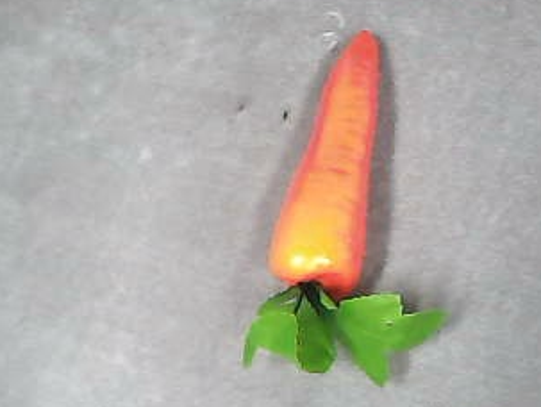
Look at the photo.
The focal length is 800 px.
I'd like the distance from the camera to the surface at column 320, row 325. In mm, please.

roughly 339 millimetres

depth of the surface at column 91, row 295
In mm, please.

roughly 393 millimetres

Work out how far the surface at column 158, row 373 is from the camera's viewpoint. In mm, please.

roughly 370 millimetres

